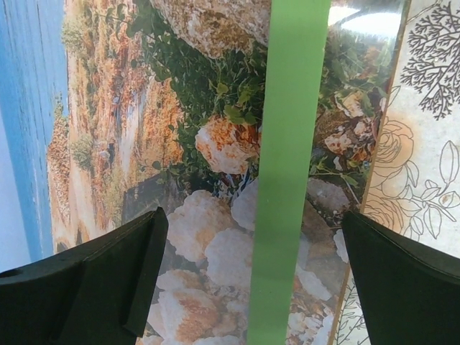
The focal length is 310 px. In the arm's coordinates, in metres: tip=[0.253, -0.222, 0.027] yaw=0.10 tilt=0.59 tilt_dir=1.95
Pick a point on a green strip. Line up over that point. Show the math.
Green strip: at (299, 16)
Spot straight below the gripper: (255, 214)
Gap right in the image ≈ 0.019 m
Gap up in the image ≈ 0.083 m
Image right, in the arm's axes = (cos(yaw), sin(yaw)) = (cos(0.10), sin(0.10)) = (0.995, 0.100)
Image up, in the arm's axes = (-sin(yaw), cos(yaw)) = (-0.100, 0.995)
Move = gap right · image right + gap up · image up = 0.019 · (0.995, 0.100) + 0.083 · (-0.100, 0.995) = (0.011, 0.084) m
Target = tip + move = (0.253, -0.222) + (0.011, 0.084) = (0.264, -0.138) m
Distance to move = √(0.011² + 0.084²) = 0.085 m
Lined up before moving (within 0.02 m)? 0.085 ≥ 0.02, so no
